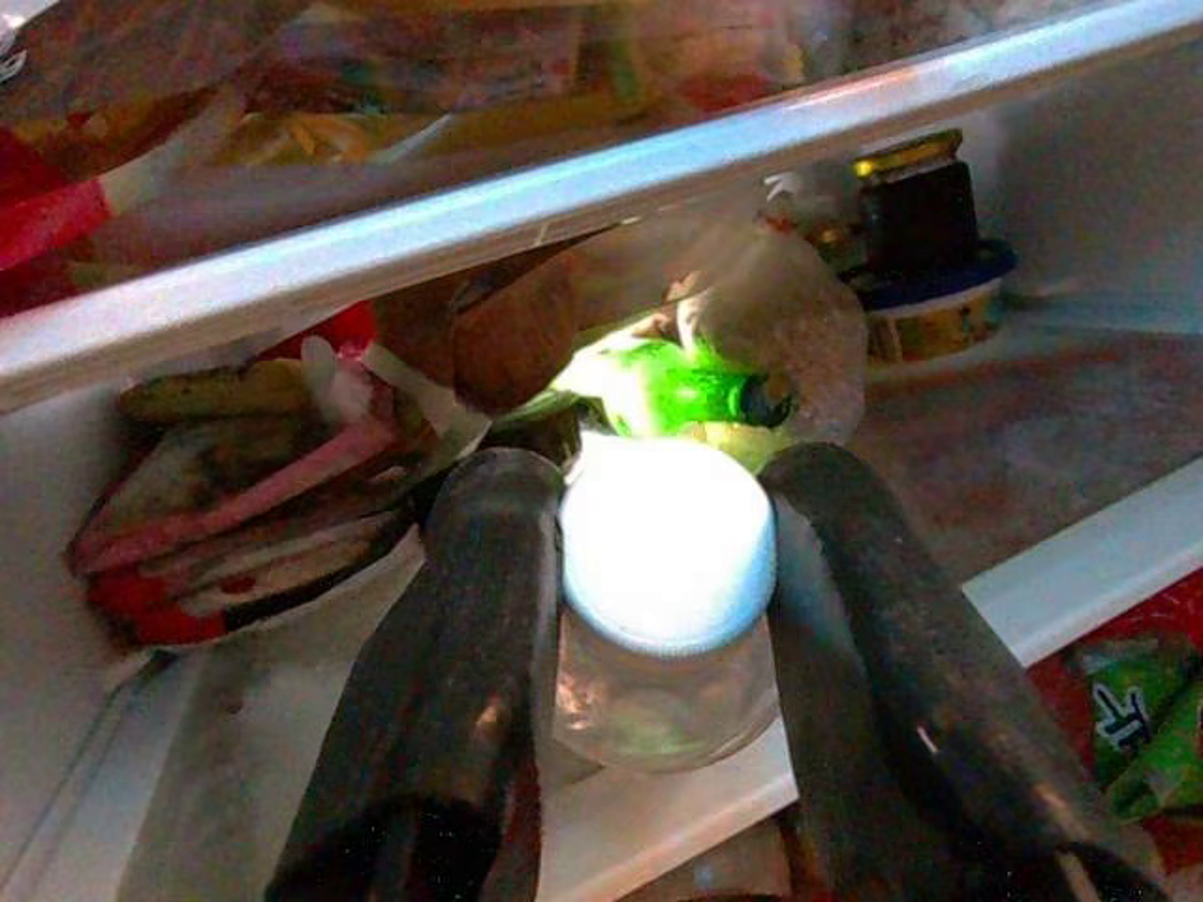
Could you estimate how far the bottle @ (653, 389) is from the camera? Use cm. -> Approximately 45.1 centimetres.
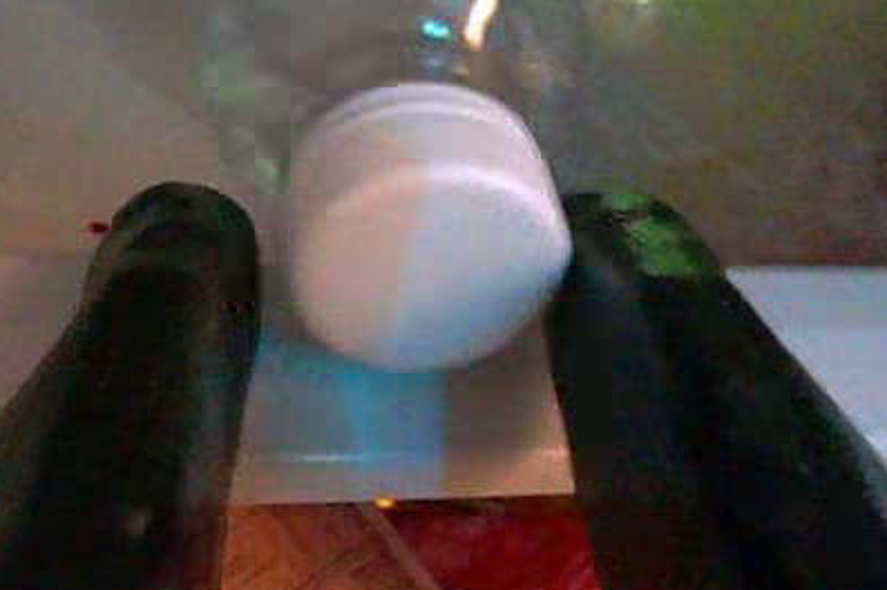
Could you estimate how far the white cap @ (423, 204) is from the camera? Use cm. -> Approximately 8.5 centimetres.
